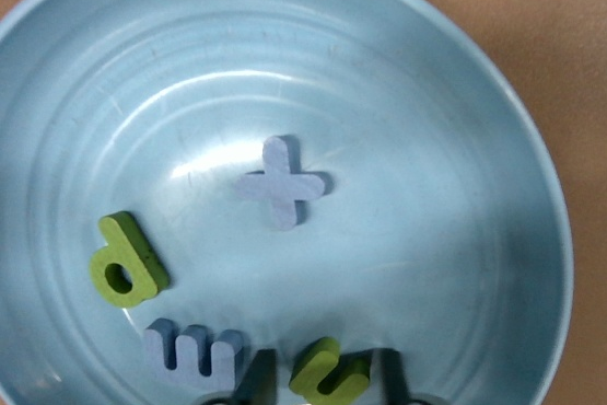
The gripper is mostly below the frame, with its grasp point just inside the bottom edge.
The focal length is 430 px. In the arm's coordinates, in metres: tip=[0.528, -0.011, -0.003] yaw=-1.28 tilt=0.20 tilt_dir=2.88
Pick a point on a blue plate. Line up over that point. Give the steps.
Blue plate: pixel (470, 103)
Where the gripper would land: (326, 389)
Offset right in the picture ≈ 0.046 m
Offset up in the picture ≈ 0.105 m
Picture right, in the arm's axes = (cos(yaw), sin(yaw)) = (cos(-1.28), sin(-1.28)) = (0.287, -0.958)
Picture up, in the arm's axes = (-sin(yaw), cos(yaw)) = (0.958, 0.287)
Move = offset right · picture right + offset up · picture up = 0.046 · (0.287, -0.958) + 0.105 · (0.958, 0.287) = (0.114, -0.014) m
Target = tip + move = (0.528, -0.011) + (0.114, -0.014) = (0.642, -0.025) m
Length of the move = √(0.114² + (-0.014)²) = 0.115 m
Lined up before moving (within 0.02 m)? 0.115 ≥ 0.02, so no
